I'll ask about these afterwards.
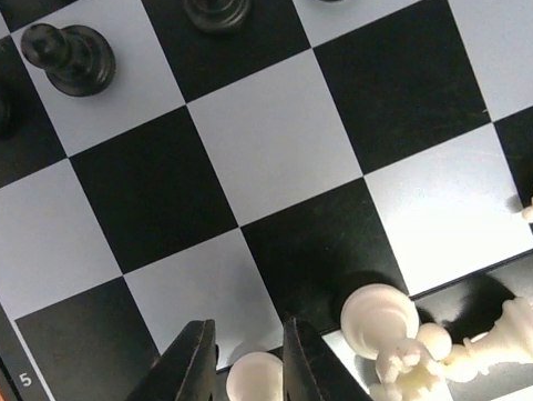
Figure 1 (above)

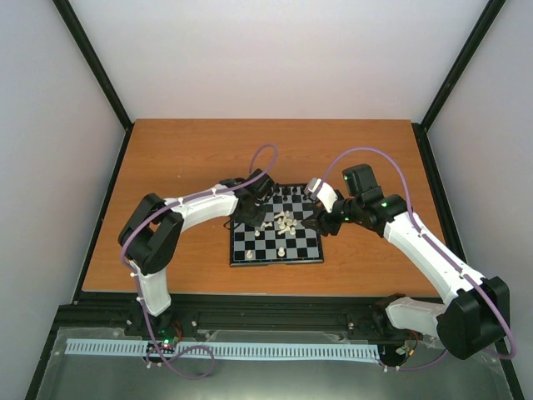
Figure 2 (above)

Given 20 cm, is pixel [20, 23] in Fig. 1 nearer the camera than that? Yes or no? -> Yes.
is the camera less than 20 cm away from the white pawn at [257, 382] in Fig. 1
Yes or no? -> Yes.
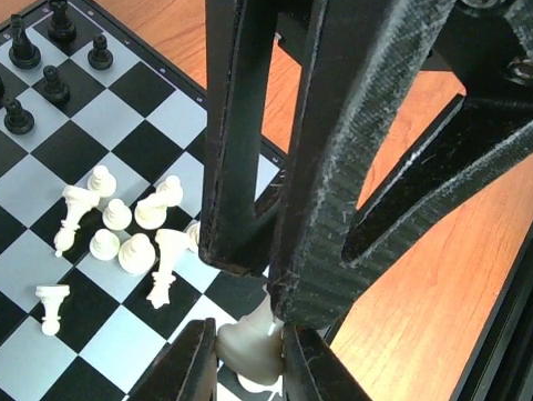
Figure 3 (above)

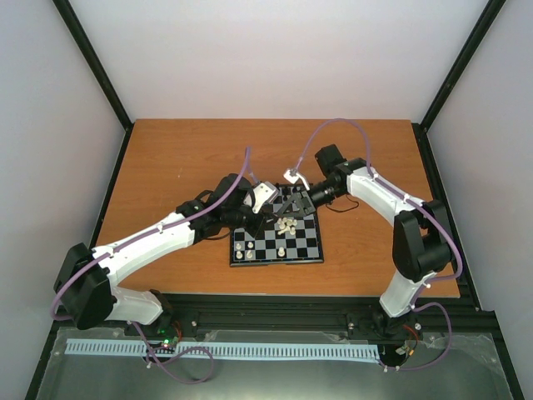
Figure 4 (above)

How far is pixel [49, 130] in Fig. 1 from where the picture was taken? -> About 10.1 cm.
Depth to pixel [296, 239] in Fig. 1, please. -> About 10.5 cm.
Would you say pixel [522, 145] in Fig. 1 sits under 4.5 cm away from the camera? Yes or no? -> No.
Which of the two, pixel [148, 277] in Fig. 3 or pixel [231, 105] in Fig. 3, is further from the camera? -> Pixel [148, 277] in Fig. 3.
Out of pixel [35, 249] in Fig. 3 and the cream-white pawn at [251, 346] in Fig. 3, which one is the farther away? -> Pixel [35, 249] in Fig. 3.
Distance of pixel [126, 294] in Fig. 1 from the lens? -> About 10.7 cm.
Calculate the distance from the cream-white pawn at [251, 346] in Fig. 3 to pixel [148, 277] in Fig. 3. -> About 16.3 cm.
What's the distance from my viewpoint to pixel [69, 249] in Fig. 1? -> About 10.6 cm.
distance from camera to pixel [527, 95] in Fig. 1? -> About 10.0 cm.
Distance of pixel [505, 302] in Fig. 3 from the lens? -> About 33.0 cm.
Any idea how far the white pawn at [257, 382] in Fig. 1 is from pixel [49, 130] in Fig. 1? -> About 7.8 cm.
